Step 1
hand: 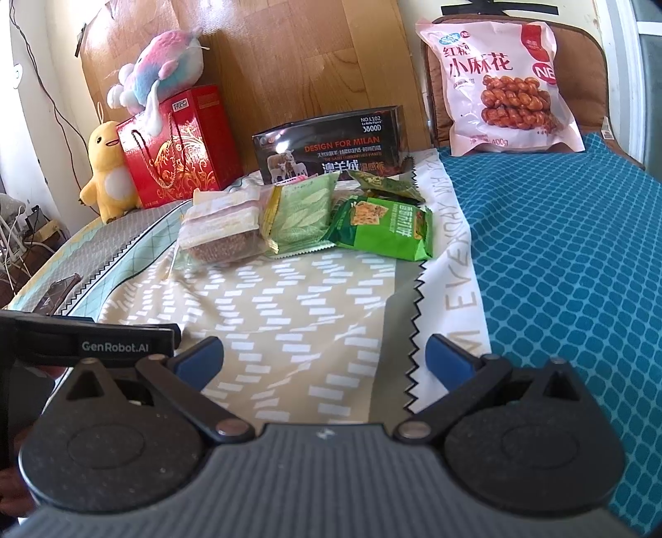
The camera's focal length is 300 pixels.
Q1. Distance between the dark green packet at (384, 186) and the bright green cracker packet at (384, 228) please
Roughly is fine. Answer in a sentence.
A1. Going straight from the dark green packet at (384, 186) to the bright green cracker packet at (384, 228) covers 8 centimeters.

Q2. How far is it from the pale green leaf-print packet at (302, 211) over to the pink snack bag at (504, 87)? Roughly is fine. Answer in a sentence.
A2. A straight line from the pale green leaf-print packet at (302, 211) to the pink snack bag at (504, 87) would be 33 centimeters long.

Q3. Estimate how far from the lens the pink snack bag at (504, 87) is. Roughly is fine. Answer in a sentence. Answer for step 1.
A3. Measured from the camera, the pink snack bag at (504, 87) is 31 centimeters away.

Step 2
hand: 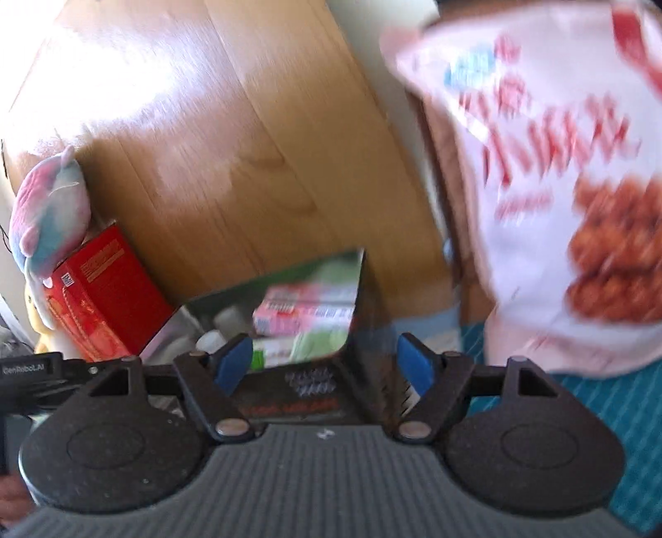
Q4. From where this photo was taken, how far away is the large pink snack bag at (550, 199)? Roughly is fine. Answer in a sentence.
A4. From the lens, the large pink snack bag at (550, 199) is about 12 centimeters away.

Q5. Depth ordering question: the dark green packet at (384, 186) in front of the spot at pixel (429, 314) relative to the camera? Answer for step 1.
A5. No

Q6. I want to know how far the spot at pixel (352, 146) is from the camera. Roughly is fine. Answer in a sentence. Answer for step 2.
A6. In camera coordinates, the spot at pixel (352, 146) has a depth of 22 centimeters.

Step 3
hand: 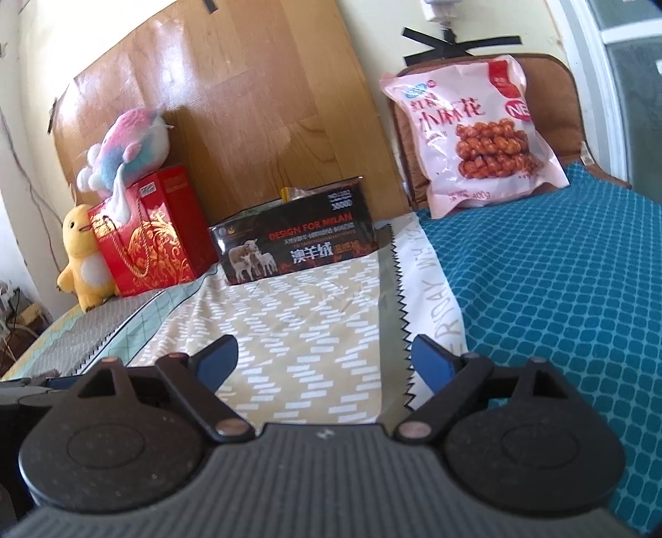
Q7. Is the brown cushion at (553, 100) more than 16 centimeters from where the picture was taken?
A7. Yes

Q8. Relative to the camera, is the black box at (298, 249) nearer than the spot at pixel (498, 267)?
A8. No

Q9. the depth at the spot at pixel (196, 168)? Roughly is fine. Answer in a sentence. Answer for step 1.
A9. In camera coordinates, the spot at pixel (196, 168) has a depth of 50 centimeters.

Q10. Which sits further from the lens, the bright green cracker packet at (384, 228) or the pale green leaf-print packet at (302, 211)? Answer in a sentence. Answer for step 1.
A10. Between the pale green leaf-print packet at (302, 211) and the bright green cracker packet at (384, 228), the object deeper in the scene is the pale green leaf-print packet.

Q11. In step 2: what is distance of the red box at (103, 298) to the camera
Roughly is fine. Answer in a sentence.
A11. Along the camera's viewing axis, the red box at (103, 298) is 31 centimeters out.

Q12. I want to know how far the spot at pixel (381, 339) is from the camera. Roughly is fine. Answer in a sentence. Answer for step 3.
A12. The spot at pixel (381, 339) lies at roughly 20 centimeters from the camera.

